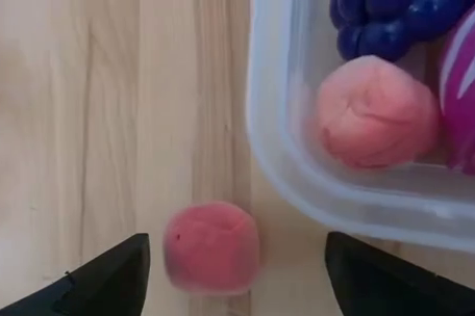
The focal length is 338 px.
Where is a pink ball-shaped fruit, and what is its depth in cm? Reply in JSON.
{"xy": [212, 248], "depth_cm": 10.2}
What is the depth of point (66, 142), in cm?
15.0
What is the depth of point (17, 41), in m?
0.163
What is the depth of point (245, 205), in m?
0.122
